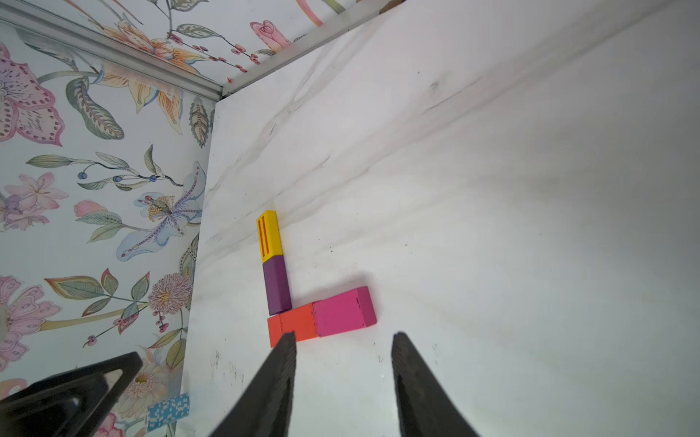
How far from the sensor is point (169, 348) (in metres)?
0.571

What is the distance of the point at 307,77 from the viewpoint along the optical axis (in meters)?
0.297

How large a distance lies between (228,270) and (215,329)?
10.8cm

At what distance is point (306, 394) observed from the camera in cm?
25.0

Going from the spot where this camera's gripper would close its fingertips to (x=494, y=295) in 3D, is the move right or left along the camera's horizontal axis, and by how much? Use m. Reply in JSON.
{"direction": "right", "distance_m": 0.090}

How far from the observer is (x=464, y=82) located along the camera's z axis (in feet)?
0.547

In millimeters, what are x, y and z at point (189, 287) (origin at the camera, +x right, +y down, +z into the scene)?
(-365, 174, 587)

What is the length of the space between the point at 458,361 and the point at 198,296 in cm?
51.4

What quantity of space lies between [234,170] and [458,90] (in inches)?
14.69

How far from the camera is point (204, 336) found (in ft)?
1.515

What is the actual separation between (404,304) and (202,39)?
48.5cm

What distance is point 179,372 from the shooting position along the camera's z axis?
59.1 cm

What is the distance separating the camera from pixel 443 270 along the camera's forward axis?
6.53 inches

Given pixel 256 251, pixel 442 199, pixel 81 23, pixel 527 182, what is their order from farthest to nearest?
1. pixel 81 23
2. pixel 256 251
3. pixel 442 199
4. pixel 527 182

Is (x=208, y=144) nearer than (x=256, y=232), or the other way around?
(x=256, y=232)

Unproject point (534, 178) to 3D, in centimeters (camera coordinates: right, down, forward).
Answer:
(10.8, -1.6, 13.6)

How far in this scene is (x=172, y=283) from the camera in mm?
561

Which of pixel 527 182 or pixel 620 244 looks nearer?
pixel 620 244

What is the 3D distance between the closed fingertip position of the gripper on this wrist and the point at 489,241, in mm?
109

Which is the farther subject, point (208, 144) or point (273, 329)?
point (208, 144)

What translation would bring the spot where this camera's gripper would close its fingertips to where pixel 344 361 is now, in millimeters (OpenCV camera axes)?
(2, 76, 124)

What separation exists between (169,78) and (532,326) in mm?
661

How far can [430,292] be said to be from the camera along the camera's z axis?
6.73 inches

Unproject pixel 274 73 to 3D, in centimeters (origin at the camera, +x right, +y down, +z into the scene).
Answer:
(-9.7, -18.5, 35.6)

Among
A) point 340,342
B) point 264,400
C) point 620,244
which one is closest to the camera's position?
point 264,400

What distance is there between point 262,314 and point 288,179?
170 mm

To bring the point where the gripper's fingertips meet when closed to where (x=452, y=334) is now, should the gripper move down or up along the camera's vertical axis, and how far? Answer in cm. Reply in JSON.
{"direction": "down", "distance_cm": 2.5}
